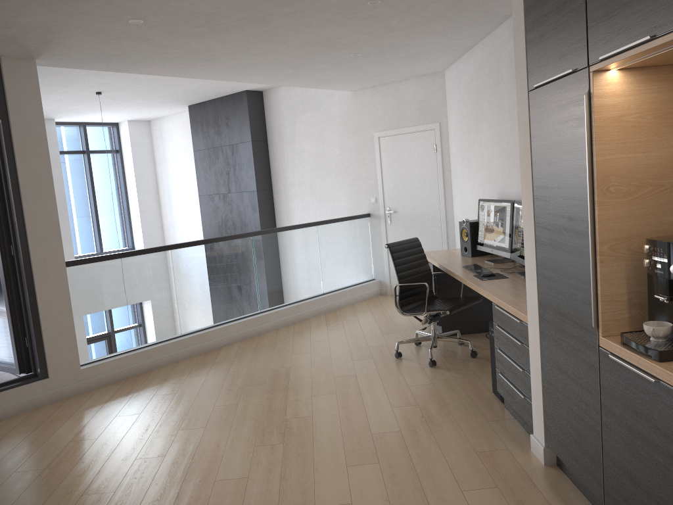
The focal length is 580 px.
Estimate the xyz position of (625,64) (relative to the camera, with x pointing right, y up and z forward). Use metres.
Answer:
(1.03, 0.67, 2.08)

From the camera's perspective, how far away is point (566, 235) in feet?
8.31

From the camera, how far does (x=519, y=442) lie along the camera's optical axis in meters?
3.29

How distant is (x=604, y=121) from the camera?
7.25 ft

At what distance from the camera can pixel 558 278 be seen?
2658mm

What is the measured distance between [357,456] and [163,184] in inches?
344

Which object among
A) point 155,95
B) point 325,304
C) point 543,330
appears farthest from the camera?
point 155,95

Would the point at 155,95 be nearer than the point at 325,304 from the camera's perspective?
No

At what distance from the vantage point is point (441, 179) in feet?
22.7

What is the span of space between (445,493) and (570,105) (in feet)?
6.18

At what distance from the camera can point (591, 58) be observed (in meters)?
2.18

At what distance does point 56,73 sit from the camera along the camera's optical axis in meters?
6.39

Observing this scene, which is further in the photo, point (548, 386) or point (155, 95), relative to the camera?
point (155, 95)

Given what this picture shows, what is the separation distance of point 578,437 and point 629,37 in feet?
5.54

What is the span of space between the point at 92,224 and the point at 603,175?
10.1 metres

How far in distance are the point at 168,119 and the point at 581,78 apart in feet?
30.7

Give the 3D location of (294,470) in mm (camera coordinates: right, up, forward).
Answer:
(-230, -1200, 3209)

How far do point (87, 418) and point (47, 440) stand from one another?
369 millimetres

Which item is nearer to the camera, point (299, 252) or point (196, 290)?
point (196, 290)

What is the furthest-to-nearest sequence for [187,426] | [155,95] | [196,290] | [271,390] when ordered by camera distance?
1. [155,95]
2. [196,290]
3. [271,390]
4. [187,426]

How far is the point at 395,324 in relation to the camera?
20.3ft

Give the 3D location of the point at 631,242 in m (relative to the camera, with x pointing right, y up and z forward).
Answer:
(1.15, 0.04, 2.27)

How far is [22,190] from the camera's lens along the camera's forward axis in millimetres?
4487
